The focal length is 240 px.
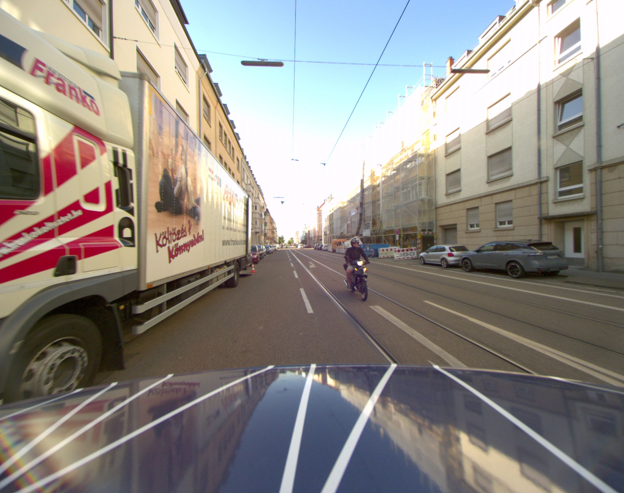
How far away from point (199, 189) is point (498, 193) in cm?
1740

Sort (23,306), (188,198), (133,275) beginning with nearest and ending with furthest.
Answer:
(23,306), (133,275), (188,198)

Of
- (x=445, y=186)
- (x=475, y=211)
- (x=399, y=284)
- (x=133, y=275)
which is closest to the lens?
(x=133, y=275)

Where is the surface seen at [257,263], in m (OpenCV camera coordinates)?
(-4.68, 1.47, 20.75)

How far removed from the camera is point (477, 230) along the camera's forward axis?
56.1 feet

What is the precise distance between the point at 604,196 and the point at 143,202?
1631cm

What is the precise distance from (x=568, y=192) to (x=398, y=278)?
9.48 metres

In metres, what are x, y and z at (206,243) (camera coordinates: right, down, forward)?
(-2.55, -0.08, 5.77)

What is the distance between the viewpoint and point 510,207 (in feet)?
47.5

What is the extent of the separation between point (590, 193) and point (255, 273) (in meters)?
16.9

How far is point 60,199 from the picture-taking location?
2221 mm

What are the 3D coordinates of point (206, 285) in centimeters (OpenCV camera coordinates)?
(-258, 96, 585)

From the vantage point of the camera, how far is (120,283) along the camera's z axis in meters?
2.85

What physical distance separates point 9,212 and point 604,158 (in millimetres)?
17329

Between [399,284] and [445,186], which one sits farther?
[445,186]

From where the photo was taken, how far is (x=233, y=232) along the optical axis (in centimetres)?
861

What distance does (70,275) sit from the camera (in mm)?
2221

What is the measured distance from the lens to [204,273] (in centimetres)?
572

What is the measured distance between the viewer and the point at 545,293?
769cm

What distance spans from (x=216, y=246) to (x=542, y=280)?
13066 mm

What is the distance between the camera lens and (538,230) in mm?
12739

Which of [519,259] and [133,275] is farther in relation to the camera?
[519,259]
